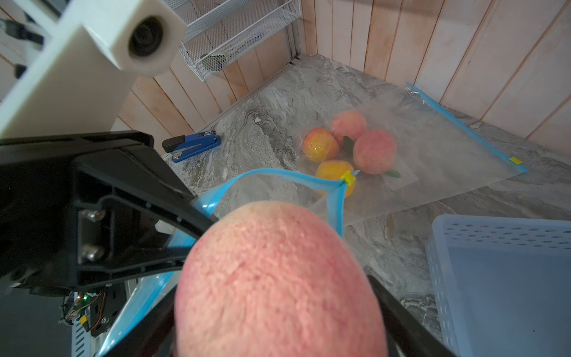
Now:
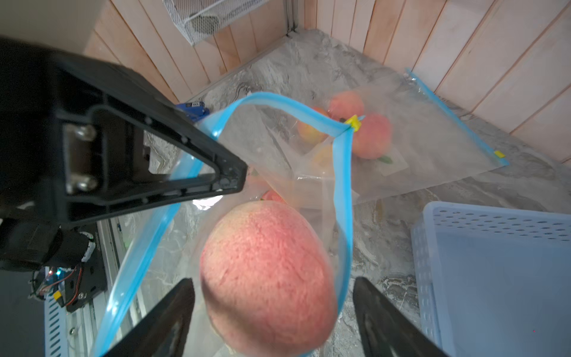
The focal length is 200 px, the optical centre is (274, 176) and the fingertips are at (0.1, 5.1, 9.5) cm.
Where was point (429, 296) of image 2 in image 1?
[448, 318]
